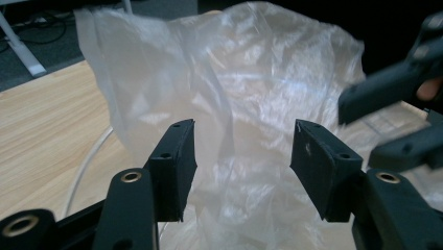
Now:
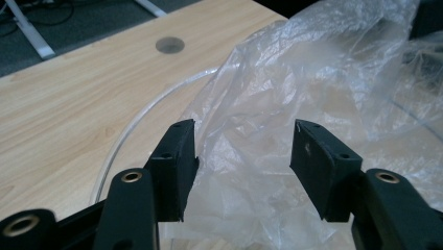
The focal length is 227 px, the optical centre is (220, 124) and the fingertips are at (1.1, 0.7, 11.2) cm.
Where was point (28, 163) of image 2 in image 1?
[14, 179]
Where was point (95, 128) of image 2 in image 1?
[83, 143]
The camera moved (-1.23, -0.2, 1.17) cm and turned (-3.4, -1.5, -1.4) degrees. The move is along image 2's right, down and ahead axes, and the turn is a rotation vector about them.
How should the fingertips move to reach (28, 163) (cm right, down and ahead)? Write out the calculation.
In image 1: (14, 179)
Lens distortion: small
Without the rotation = (14, 179) rotated by (3.4, 1.5, 1.4) degrees = (26, 159)
Parallax in y = 159 - 163 = -4 px, too small to triangulate
Estimated depth: about 24.8 cm
Right of the camera: about -21.2 cm
Down from the camera: about 4.2 cm
Offset = (right, down, depth) - fingertips = (-21.2, 4.2, 24.8) - (1.1, 0.7, 11.2) = (-22.3, 3.5, 13.6) cm
Between the fingers? no
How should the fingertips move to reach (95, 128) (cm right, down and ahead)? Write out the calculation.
In image 1: (83, 143)
Lens distortion: small
Without the rotation = (83, 143) rotated by (3.4, 1.5, 1.4) degrees = (91, 126)
Parallax in x = 91 - 95 = -4 px, too small to triangulate
Estimated depth: about 28.2 cm
Right of the camera: about -15.7 cm
Down from the camera: about 0.5 cm
Offset = (right, down, depth) - fingertips = (-15.7, 0.5, 28.2) - (1.1, 0.7, 11.2) = (-16.8, -0.2, 17.0) cm
Between the fingers? no
